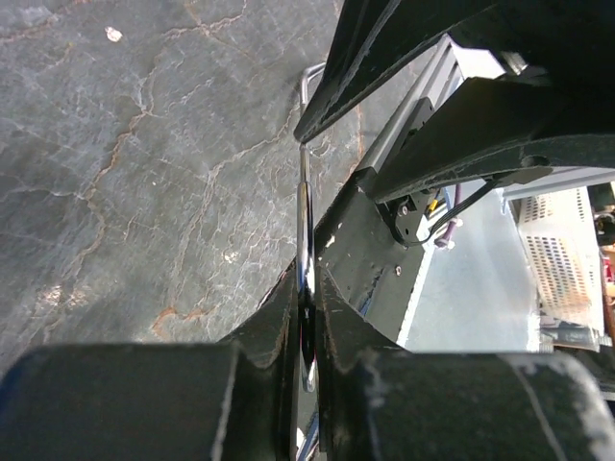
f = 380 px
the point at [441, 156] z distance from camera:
16.4 centimetres
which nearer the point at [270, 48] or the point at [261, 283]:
the point at [261, 283]
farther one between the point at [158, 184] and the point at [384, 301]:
the point at [384, 301]
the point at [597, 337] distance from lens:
65.6 centimetres
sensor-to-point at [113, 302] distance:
15.3 centimetres
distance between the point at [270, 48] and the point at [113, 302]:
19.0 centimetres
